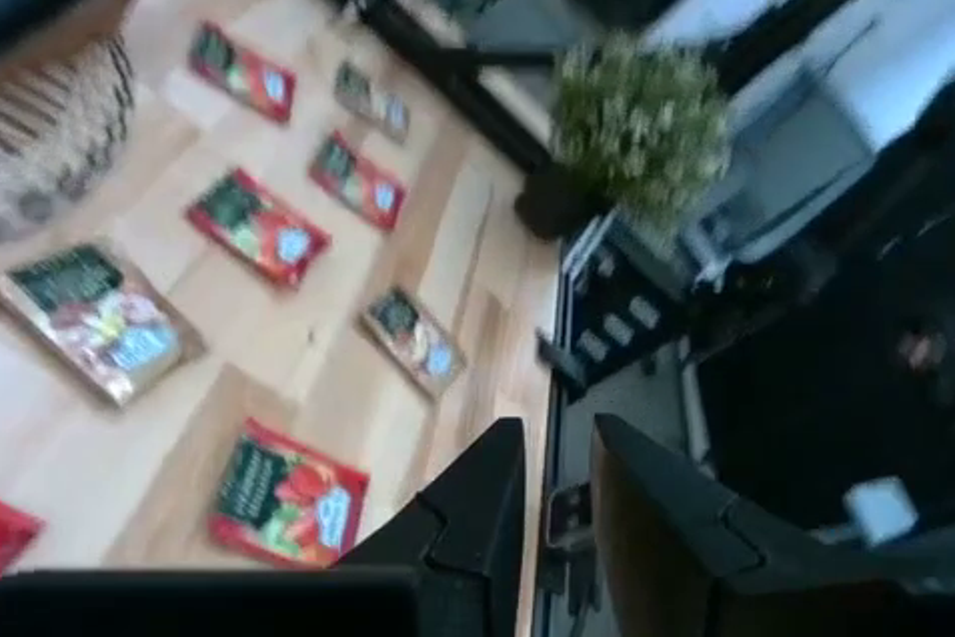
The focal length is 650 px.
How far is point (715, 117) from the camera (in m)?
0.578
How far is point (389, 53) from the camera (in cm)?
66.2
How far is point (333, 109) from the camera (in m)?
0.536
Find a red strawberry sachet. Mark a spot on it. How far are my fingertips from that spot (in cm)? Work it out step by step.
Where the fingertips would meet: at (562, 448), depth ≈ 11.0 cm
Red strawberry sachet: at (291, 497), depth ≈ 32.3 cm
Forward = object depth - fingertip depth = 32.3 - 11.0 = 21.3 cm
Right of the fingertips ≈ -11.5 cm
Down from the fingertips ≈ 6.2 cm
Total distance = √(forward² + right² + down²) = √(21.3² + (-11.5)² + 6.2²) = 25.0 cm
